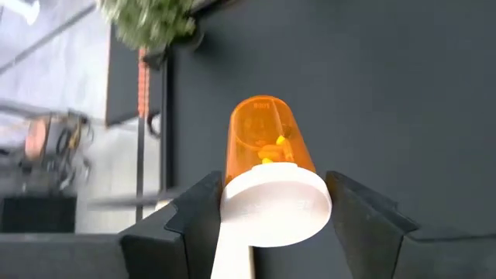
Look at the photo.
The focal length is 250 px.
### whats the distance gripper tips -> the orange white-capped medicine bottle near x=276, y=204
About 0.8 in.

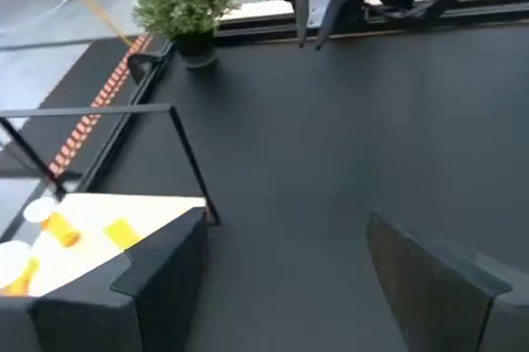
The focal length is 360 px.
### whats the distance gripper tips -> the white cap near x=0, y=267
About 12.9 in.

